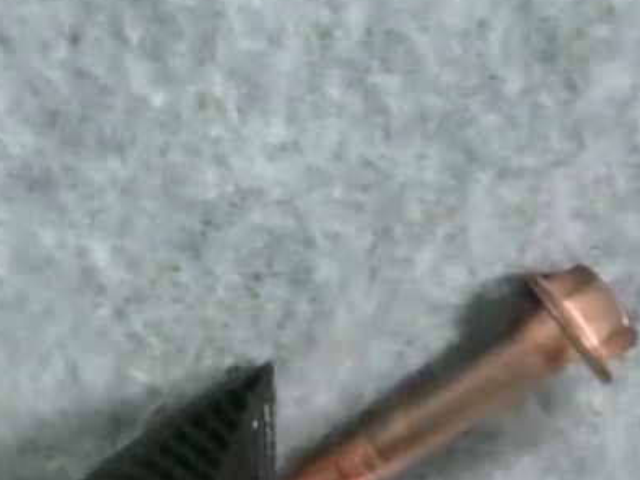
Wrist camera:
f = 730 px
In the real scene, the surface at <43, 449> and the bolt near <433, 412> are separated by 6.4 cm, point to point.
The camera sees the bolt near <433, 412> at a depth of 12.2 cm.
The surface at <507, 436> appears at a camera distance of 13.8 cm.
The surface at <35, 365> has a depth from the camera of 11.1 cm.
